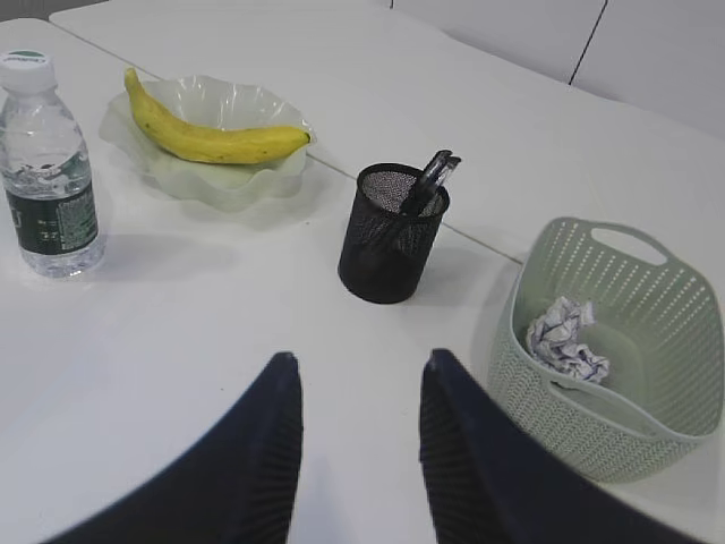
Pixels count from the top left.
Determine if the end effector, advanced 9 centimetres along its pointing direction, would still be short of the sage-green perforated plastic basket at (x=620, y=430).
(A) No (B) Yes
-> B
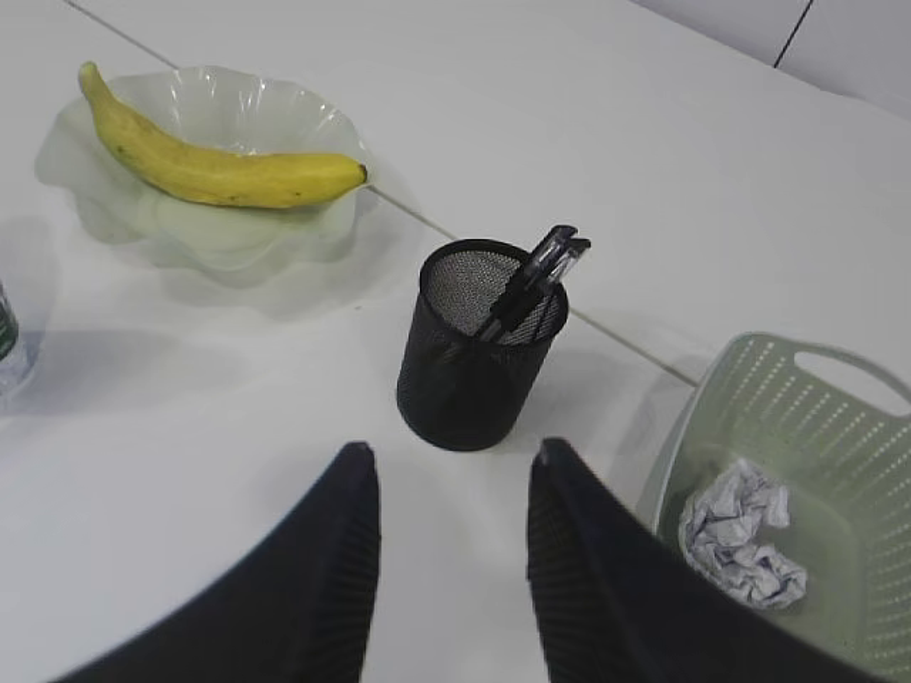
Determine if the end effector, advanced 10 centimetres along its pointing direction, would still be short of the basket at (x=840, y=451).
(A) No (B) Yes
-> B
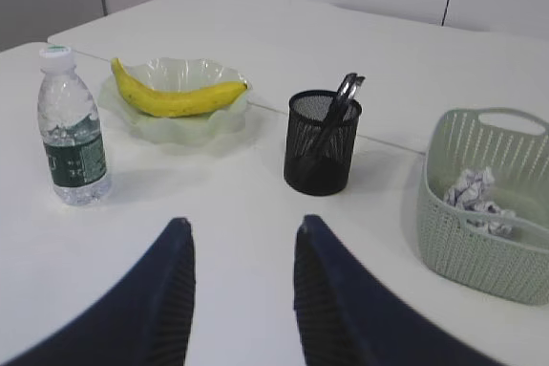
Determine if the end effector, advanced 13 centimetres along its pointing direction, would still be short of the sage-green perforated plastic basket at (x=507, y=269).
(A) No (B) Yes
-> B
